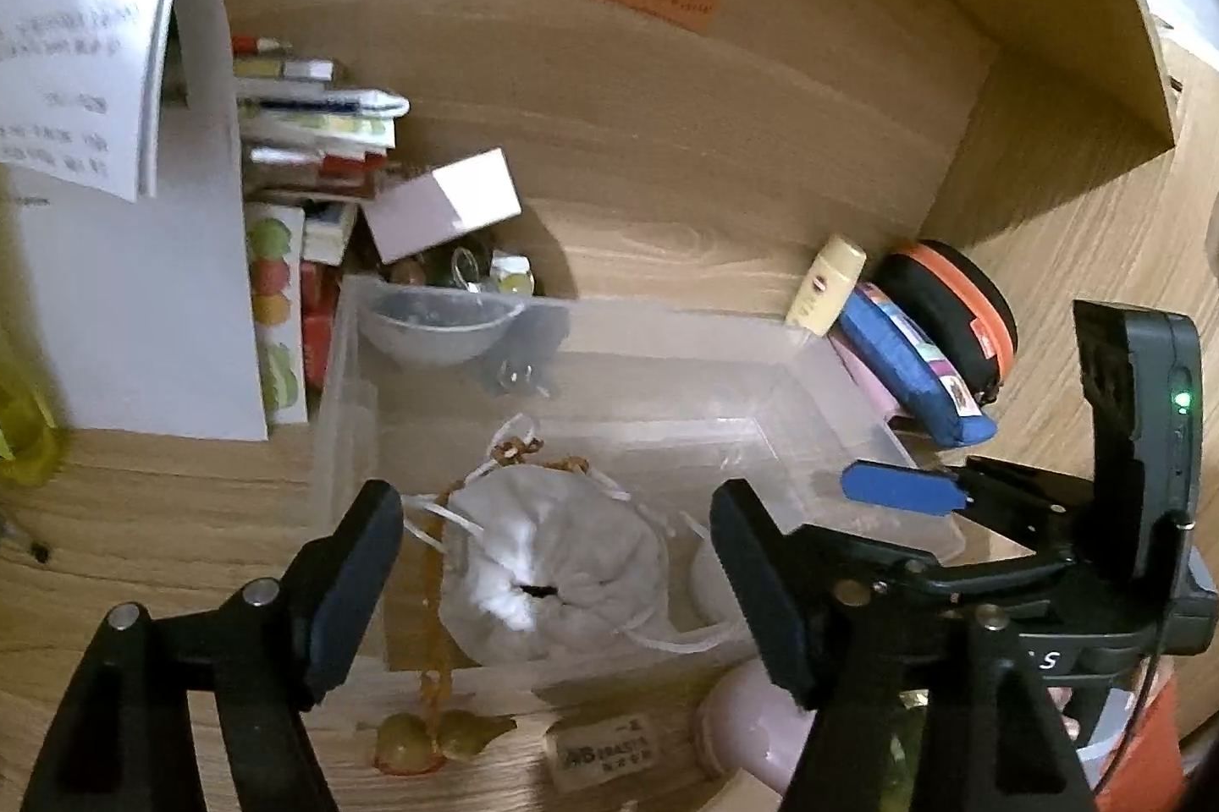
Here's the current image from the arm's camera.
Prompt: real length of the pink box? (Unit: cm)
Response: 7 centimetres.

Prompt: Could you work out the distance between the white drawstring pouch at (559, 568) and the small tag at (601, 750)? (Unit: cm)
Response: 8 centimetres.

Prompt: What's the depth of the pink box in this frame? (Unit: cm)
Response: 23 centimetres.

Prompt: distance from camera to the small tag? (Unit: cm)
Response: 14 centimetres.

